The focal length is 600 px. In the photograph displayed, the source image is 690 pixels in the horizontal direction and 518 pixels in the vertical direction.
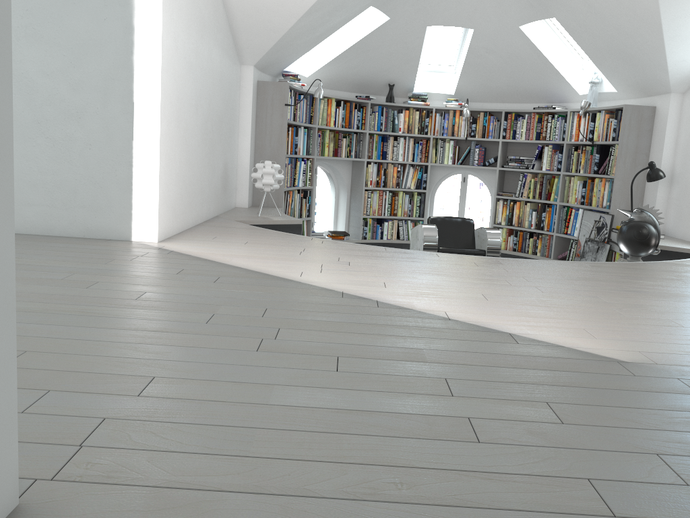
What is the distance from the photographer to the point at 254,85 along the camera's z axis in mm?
6307

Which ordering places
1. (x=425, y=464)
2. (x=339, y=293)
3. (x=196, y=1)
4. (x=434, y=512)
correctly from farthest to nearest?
(x=196, y=1) > (x=339, y=293) > (x=425, y=464) > (x=434, y=512)

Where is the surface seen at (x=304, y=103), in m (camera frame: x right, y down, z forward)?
(-0.49, -1.66, 7.20)

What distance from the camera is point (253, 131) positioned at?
646cm

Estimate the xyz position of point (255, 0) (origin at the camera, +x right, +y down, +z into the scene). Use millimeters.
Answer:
(-772, -2080, 5165)

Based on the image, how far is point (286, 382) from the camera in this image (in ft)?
5.42

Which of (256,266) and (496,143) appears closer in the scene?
(256,266)

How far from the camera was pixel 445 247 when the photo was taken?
21.4 ft

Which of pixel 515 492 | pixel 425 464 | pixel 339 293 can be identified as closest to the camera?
pixel 515 492

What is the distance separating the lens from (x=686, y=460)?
1.35 meters

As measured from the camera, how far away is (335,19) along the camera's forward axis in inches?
242

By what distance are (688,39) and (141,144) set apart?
15.6ft

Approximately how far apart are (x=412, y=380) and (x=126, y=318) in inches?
42.4

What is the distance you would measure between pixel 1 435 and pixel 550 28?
7.41m

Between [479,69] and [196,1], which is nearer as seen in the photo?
[196,1]

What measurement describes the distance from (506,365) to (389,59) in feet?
21.0

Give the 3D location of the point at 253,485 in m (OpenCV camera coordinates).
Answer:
(-0.17, 0.46, 1.13)

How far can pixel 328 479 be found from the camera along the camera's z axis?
117 cm

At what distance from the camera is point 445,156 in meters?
8.35

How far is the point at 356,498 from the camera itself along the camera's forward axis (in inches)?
43.9

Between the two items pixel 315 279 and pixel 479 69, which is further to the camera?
pixel 479 69

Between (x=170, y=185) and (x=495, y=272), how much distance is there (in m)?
2.19

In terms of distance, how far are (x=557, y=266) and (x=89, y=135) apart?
122 inches
